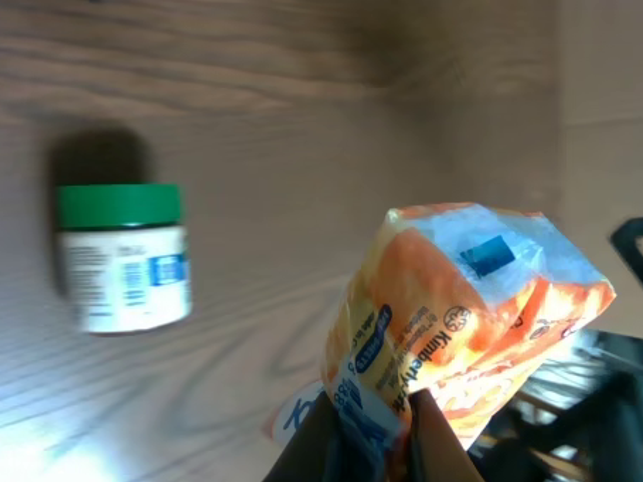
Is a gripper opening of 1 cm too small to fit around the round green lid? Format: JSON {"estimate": true}
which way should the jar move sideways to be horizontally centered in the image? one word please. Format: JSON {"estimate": "right"}
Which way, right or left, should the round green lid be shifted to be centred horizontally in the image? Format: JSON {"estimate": "right"}
